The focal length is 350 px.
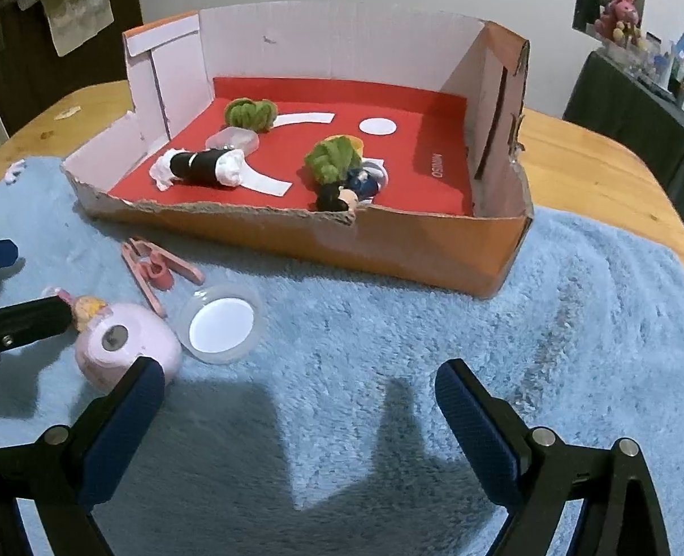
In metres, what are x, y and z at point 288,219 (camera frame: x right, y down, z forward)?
(-0.021, -0.023, 0.136)

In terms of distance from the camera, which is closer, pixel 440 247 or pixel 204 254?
pixel 440 247

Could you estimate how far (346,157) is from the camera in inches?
8.43

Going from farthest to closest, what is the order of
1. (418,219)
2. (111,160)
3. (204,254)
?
1. (111,160)
2. (204,254)
3. (418,219)

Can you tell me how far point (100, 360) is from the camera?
0.386ft

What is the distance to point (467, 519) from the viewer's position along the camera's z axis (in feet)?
0.345

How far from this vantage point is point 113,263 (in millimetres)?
181

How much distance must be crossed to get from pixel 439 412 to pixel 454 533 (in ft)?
0.173

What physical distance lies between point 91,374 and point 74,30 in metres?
1.431

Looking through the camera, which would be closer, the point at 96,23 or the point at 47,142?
the point at 47,142

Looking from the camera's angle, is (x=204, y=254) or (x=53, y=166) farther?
(x=53, y=166)

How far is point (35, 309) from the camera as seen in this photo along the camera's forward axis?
0.109m

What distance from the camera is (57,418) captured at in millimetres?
118

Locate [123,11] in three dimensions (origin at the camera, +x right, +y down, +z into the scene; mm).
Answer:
(-893, -1150, 940)

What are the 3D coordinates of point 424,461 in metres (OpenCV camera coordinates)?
(0.035, 0.072, 0.122)

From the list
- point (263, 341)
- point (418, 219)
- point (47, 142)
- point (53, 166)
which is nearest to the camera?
point (418, 219)

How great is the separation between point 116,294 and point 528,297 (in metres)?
0.230

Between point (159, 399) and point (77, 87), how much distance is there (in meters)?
1.462

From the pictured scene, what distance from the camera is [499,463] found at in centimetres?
6.9

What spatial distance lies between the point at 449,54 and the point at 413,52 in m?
0.033

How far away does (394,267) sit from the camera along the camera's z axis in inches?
6.58

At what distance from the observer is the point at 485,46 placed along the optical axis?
0.232m

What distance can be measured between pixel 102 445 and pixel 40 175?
0.351 metres
